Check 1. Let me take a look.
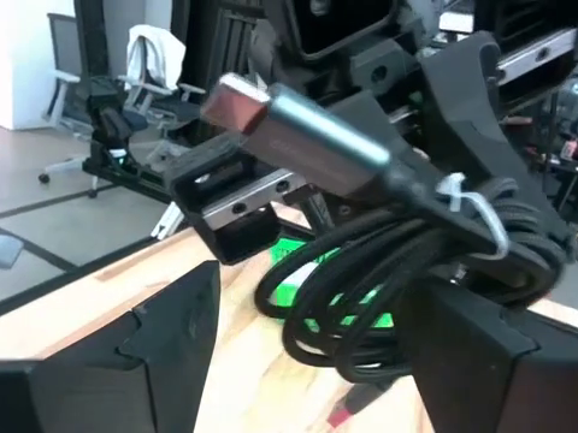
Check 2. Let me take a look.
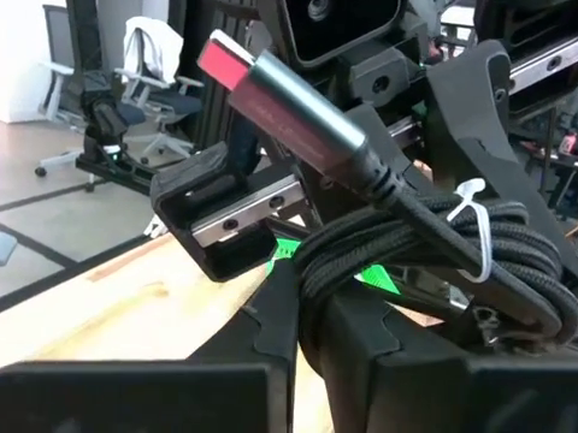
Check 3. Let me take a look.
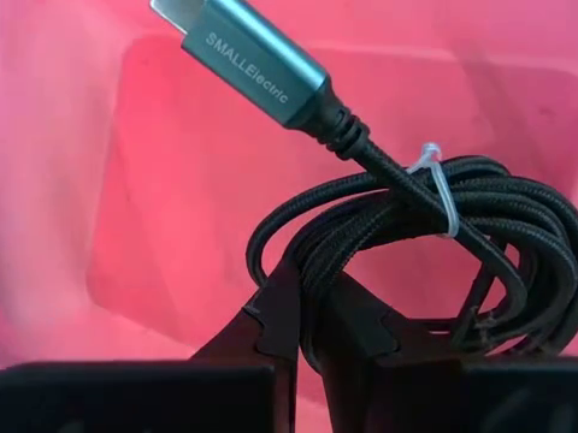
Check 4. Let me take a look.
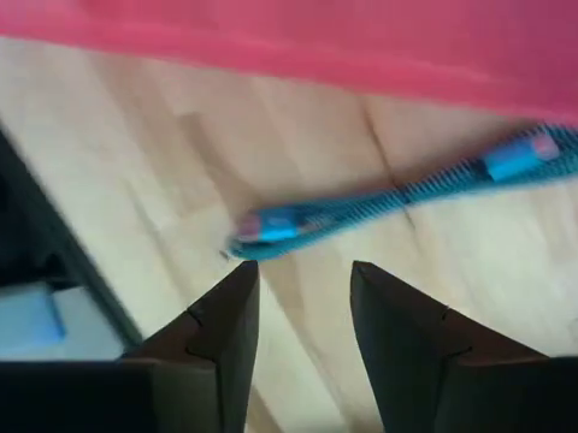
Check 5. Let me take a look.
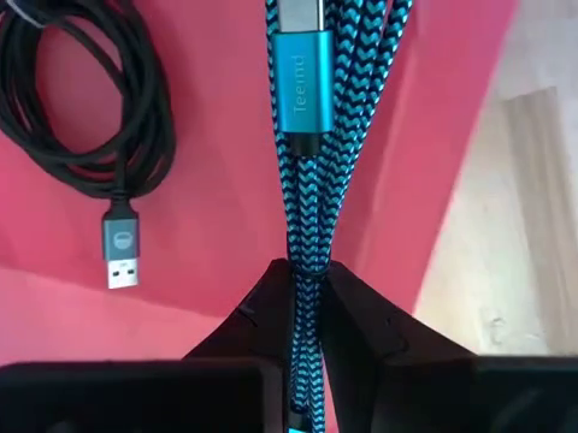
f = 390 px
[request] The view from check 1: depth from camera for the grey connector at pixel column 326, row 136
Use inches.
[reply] 3 inches
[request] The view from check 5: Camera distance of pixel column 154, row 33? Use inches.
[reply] 6 inches
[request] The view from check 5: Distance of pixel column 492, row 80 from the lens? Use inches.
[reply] 6 inches
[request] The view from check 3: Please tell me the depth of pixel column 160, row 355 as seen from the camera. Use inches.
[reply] 9 inches
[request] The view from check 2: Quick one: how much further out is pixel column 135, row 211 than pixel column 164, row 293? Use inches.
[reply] 81 inches
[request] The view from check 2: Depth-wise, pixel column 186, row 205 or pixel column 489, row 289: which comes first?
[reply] pixel column 489, row 289
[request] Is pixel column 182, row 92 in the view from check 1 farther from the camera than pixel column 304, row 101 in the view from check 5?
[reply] yes
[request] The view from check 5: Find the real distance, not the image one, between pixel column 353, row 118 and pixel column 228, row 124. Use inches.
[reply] 4 inches
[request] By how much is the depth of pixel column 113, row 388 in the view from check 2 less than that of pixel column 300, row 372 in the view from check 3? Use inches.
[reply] 6 inches
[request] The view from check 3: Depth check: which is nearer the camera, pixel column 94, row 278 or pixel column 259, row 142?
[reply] pixel column 259, row 142
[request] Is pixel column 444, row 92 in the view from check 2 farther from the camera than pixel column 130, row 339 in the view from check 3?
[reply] no
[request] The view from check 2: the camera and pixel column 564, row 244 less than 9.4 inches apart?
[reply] yes
